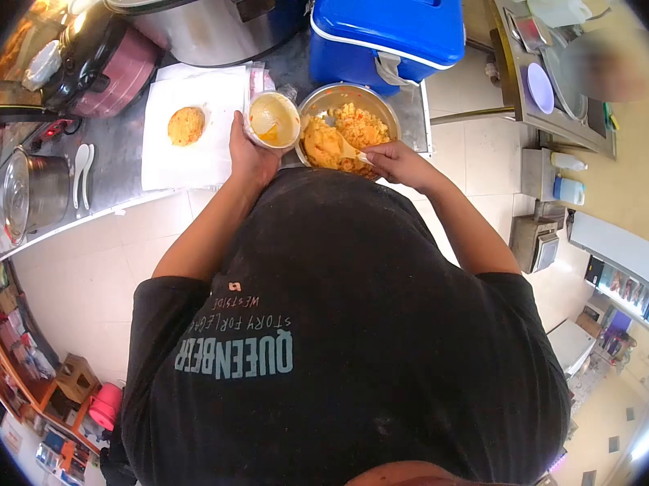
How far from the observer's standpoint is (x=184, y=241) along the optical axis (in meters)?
0.33

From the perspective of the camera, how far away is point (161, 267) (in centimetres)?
31.7

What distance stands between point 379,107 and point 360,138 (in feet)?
0.26

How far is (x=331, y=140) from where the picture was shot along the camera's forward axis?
42.7 centimetres

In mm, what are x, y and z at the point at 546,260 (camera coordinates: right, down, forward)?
(1929, 151, 1528)

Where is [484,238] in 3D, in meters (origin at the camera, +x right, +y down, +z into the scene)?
(0.248, -0.007, 0.330)

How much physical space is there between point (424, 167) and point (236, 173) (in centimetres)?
30.1

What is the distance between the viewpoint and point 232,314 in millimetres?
179

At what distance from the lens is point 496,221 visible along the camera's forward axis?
1625mm

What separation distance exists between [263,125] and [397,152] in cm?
24.0

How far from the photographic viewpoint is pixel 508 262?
0.32m

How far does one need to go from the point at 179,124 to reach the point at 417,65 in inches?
18.00

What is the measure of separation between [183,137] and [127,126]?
0.20 metres

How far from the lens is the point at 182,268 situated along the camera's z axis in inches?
12.59

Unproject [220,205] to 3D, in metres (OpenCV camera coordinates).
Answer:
(-0.157, -0.056, 0.352)

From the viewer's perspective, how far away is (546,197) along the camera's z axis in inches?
61.04

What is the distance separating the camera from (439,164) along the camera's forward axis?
55.46 inches
